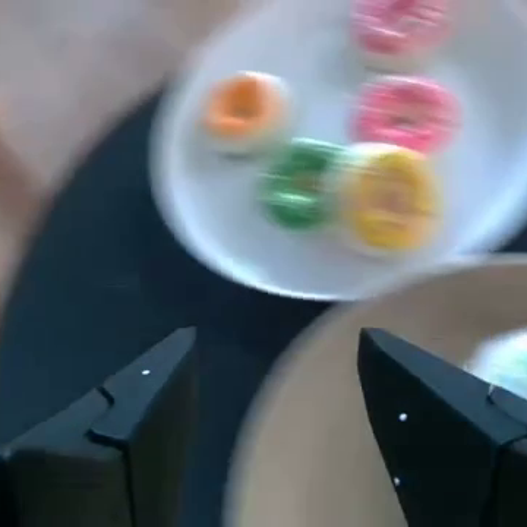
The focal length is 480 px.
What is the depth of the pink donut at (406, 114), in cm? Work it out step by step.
Real size ≈ 4.7 cm
Edge pixels: (359, 104), (457, 122)
Size in the image = √((457 − 359)² + (122 − 104)²) = 100 px
Depth = focal length × real size / size in the image = 480 × 4.7 / 100 = 22.6 cm
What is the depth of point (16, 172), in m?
0.341
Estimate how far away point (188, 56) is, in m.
0.324
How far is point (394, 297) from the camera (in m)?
0.189
